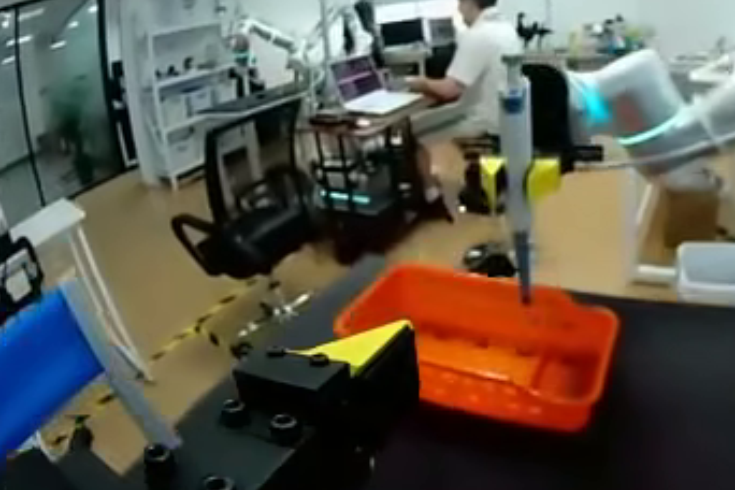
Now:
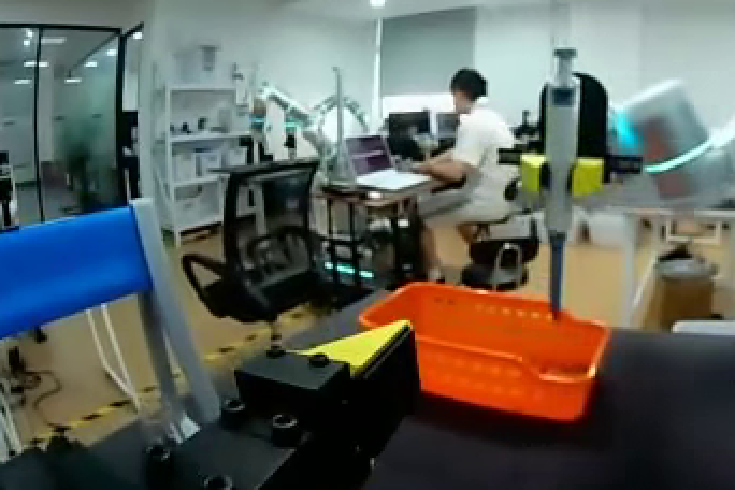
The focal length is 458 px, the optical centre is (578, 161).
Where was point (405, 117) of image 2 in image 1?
[397, 26]
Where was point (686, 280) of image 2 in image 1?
[691, 194]
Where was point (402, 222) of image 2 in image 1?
[396, 141]
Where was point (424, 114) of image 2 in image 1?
[416, 23]
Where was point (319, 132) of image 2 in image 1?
[304, 58]
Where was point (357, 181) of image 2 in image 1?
[346, 107]
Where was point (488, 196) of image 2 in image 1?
[485, 111]
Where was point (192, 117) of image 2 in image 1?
[177, 58]
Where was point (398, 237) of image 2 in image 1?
[393, 157]
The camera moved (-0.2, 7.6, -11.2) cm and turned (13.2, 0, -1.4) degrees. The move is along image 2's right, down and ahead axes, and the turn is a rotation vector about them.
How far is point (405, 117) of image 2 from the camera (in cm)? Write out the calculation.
In image 1: (397, 26)
Lens distortion: too large to triangulate
Depth ~ 587.1 cm
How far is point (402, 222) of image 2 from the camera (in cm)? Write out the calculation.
In image 1: (396, 141)
Lens distortion: too large to triangulate
Depth ~ 274.5 cm
